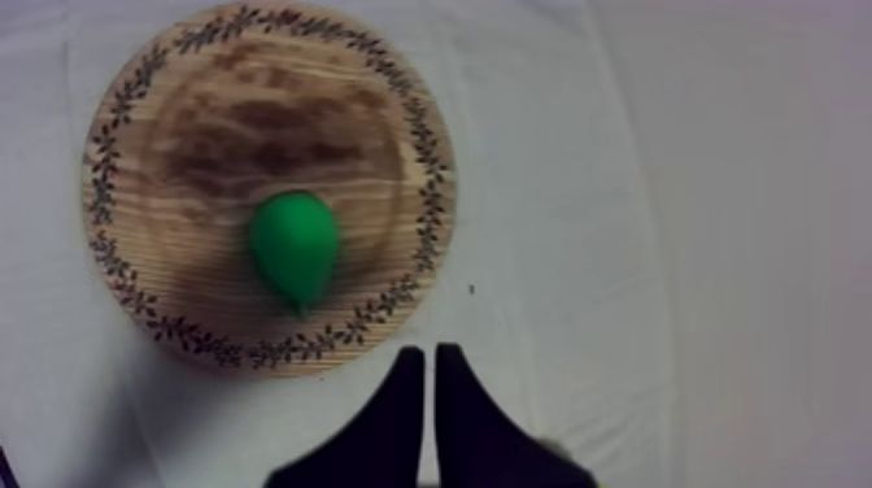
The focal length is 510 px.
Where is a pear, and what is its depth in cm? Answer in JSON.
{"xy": [293, 248], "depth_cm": 32.6}
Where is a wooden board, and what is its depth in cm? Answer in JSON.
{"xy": [183, 144], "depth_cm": 33.9}
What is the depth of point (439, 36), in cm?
43.3
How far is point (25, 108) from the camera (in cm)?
27.8
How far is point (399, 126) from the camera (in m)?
0.41
